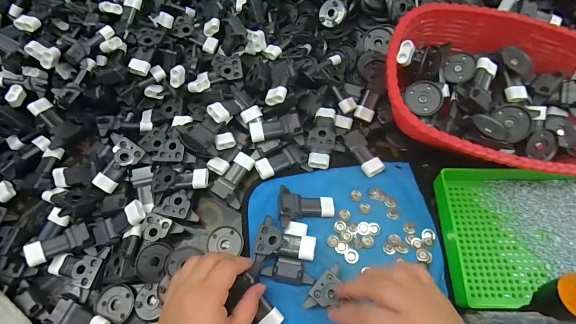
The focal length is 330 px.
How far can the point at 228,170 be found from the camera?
0.410 meters

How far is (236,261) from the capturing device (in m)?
0.318

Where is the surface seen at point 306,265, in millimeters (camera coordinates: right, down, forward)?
(21, 116, 369)

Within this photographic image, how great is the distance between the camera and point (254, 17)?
0.463 m

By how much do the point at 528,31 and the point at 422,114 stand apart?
0.169 metres

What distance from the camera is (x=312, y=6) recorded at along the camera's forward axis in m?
0.503

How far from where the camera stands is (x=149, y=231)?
376 millimetres

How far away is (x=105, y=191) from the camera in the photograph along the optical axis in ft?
1.298

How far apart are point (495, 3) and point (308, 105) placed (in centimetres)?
33.4

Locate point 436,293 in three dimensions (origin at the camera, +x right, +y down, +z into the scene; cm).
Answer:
(12.6, 11.1, 27.7)

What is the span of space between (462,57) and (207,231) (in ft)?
1.253

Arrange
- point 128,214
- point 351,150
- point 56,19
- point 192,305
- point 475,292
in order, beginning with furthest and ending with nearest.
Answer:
point 56,19 → point 351,150 → point 128,214 → point 475,292 → point 192,305

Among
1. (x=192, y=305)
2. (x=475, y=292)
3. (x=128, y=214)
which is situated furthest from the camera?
(x=128, y=214)

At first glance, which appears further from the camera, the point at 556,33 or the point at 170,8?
the point at 170,8

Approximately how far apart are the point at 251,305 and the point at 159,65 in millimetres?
332

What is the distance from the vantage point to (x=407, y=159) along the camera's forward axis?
424mm

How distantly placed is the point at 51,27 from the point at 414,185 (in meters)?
0.530

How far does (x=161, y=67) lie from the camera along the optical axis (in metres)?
0.448

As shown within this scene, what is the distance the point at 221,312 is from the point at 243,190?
0.164 m

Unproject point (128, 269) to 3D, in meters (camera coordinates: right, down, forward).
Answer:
(-0.169, 0.115, 0.349)

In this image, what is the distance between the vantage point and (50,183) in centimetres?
41.4

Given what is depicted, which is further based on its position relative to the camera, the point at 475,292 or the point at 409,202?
the point at 409,202
